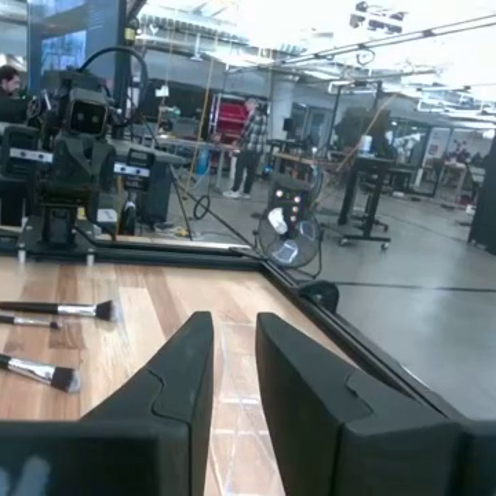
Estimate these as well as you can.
- If we want the gripper closer to the slim dark-handled makeup brush at [57, 376], do we nudge it right or left?
- left
- Moving the gripper 0.12m ahead, are its fingertips carried past the slim dark-handled makeup brush at [57, 376]? Return a boolean.
- false
